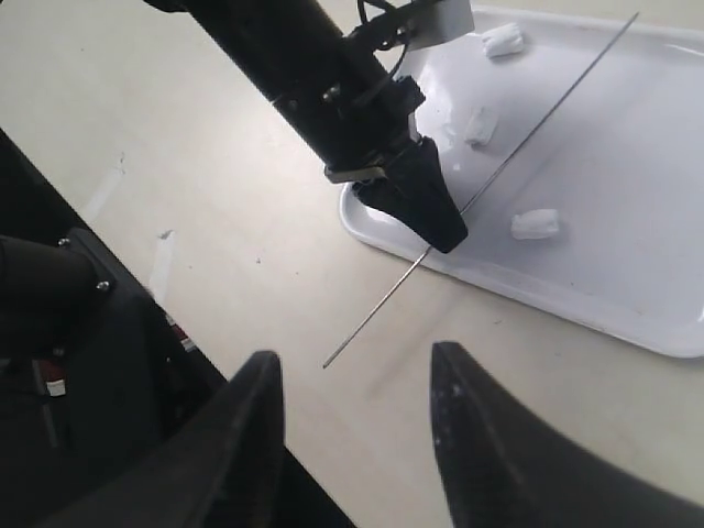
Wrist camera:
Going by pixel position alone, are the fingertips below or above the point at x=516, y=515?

above

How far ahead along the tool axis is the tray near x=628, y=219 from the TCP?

roughly 0.220 m

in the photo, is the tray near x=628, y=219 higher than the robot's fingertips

yes

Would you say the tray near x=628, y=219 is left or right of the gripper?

right

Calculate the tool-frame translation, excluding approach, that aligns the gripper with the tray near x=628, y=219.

right: 0.174 m; down: 0.032 m

